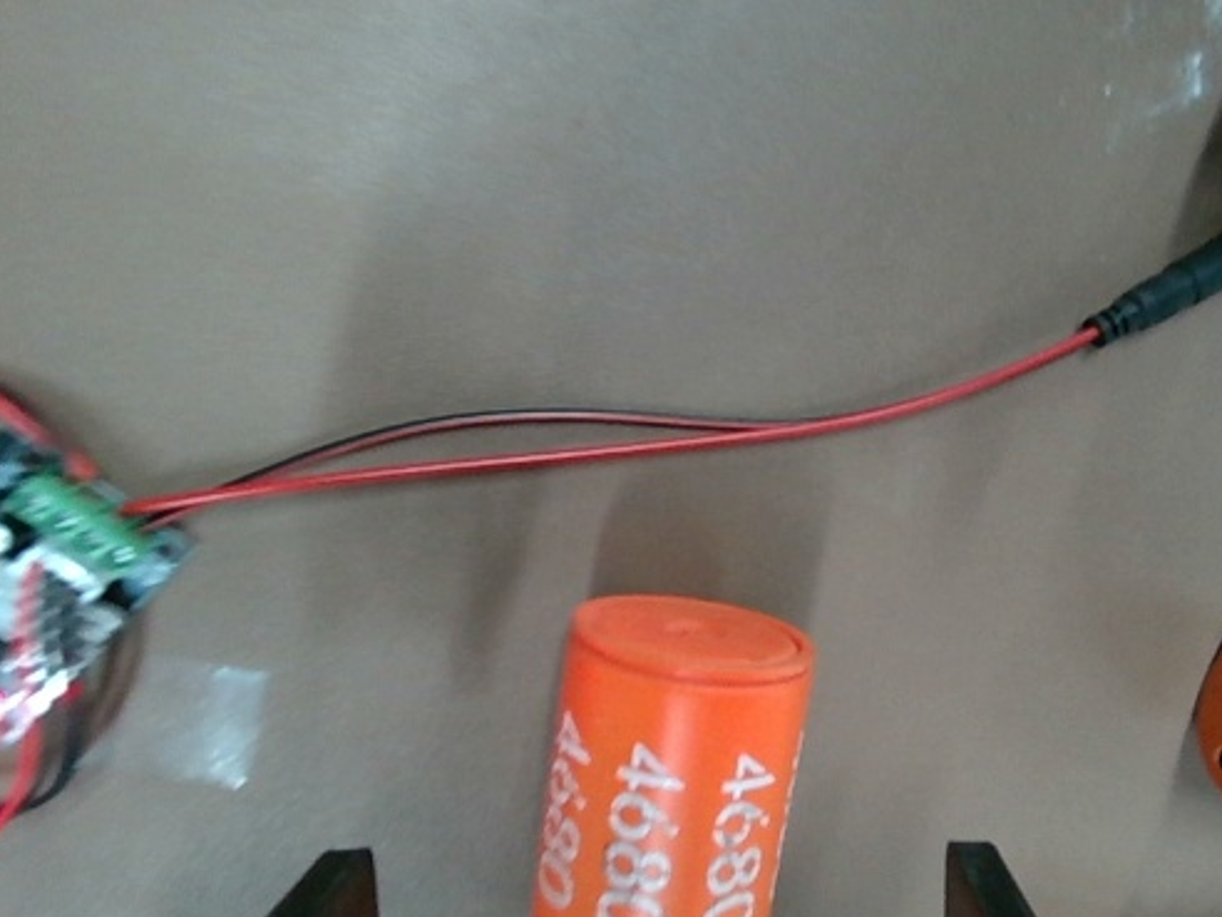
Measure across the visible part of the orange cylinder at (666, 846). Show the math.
True span ≈ 4.3 cm
Opposite edges: (542, 828), (776, 863)
Span in the image = √((776 − 542)² + (863 − 828)²) = 237 px
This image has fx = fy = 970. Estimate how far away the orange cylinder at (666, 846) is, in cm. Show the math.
Depth = focal length × true span / span in the image = 970 × 4.3 / 237 = 17.6 cm
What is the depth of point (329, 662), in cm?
18.8
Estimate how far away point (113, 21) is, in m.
0.162
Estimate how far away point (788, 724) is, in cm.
17.1
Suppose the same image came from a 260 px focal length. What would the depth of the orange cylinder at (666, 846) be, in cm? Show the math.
Depth = focal length × true span / span in the image = 260 × 4.3 / 237 = 4.7 cm
